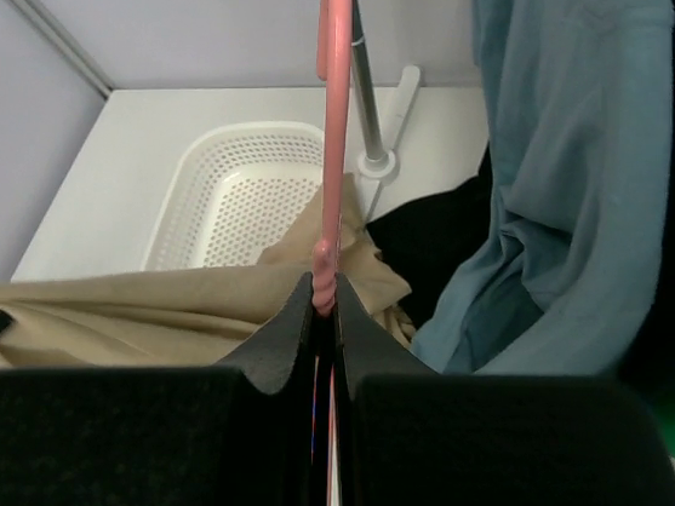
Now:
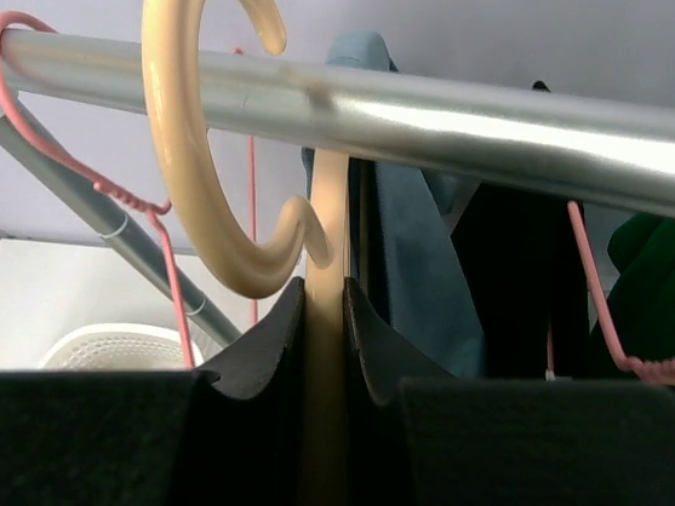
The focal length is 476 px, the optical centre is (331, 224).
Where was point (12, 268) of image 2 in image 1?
[129, 110]
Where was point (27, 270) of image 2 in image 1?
[143, 111]
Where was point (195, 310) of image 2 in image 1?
[356, 41]
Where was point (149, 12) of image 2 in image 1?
out of view
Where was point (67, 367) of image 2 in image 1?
[200, 167]
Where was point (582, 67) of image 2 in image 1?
out of view
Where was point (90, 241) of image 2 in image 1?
[198, 83]
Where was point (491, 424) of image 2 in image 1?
on the gripper
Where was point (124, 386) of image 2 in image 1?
on the gripper
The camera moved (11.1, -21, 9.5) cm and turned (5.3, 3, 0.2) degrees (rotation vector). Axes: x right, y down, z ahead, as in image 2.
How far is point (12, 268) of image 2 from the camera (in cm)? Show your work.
Same point in image 1: (129, 110)
Lens distortion: small
Without the rotation = (129, 110) rotated by (-5.3, -3, -0.2) degrees = (102, 154)
Disparity in y = 154 - 268 = -114 px
Pixels from centre = 154 - 224 = -70 px
Depth = (focal length · move down - pixels from centre · move ahead) / disparity = (476 · (-21) - (-70) · 9.5) / (-114) = (-9996 - (-665)) / (-114) = -9331 / (-114) = 81.9 cm
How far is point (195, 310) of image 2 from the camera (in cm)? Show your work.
Same point in image 1: (356, 41)
Lens distortion: small
Without the rotation = (356, 41) rotated by (-5.3, -3, -0.2) degrees = (330, 90)
Disparity in y = 90 - 310 = -220 px
Pixels from centre = 90 - 224 = -134 px
Depth = (focal length · move down - pixels from centre · move ahead) / disparity = (476 · (-21) - (-134) · 9.5) / (-220) = (-9996 - (-1273)) / (-220) = -8723 / (-220) = 39.6 cm
